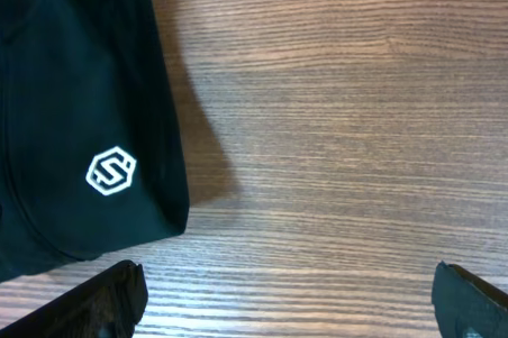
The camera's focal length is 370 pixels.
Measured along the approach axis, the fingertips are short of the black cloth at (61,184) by 0.09 m.
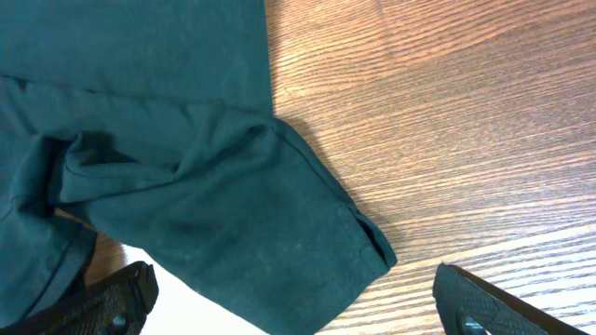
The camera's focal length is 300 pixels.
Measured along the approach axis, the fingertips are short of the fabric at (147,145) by 0.15 m.
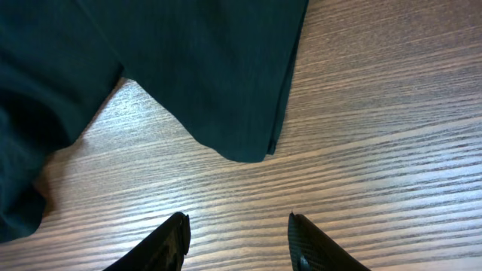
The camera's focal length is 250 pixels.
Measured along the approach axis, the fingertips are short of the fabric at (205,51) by 0.10 m.
